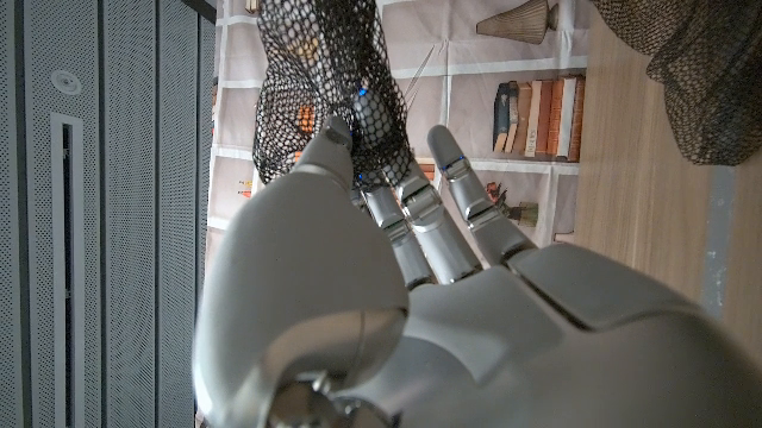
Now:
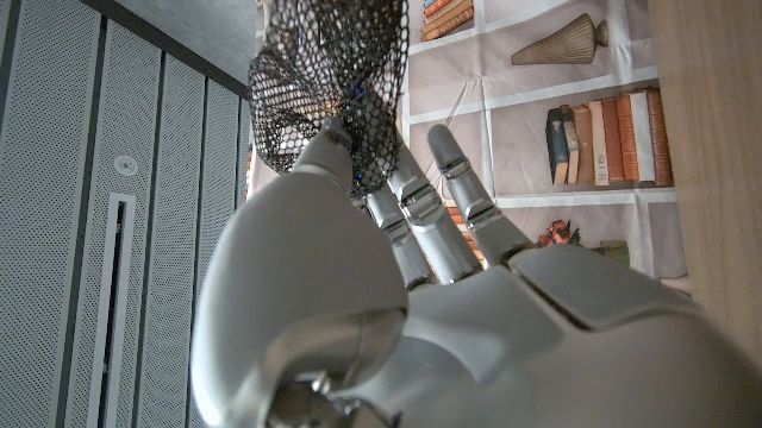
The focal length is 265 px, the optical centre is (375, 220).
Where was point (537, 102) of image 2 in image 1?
[491, 75]
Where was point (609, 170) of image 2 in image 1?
[536, 144]
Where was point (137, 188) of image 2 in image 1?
[83, 109]
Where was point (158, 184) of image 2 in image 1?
[108, 106]
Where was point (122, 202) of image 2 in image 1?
[66, 125]
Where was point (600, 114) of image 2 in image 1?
[539, 94]
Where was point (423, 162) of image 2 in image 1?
hidden
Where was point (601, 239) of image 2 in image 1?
[521, 200]
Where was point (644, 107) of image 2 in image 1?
[572, 93]
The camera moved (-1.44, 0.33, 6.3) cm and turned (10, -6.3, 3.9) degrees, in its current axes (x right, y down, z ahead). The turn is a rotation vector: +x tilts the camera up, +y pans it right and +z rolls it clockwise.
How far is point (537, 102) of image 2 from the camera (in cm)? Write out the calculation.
Same point in image 1: (491, 75)
Lens distortion: small, but non-square pixels can throw off triangulation
Depth by eye ≈ 45.6 cm
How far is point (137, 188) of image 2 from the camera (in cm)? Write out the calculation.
Same point in image 1: (83, 109)
Lens distortion: small, but non-square pixels can throw off triangulation
Depth by eye ≈ 107.5 cm
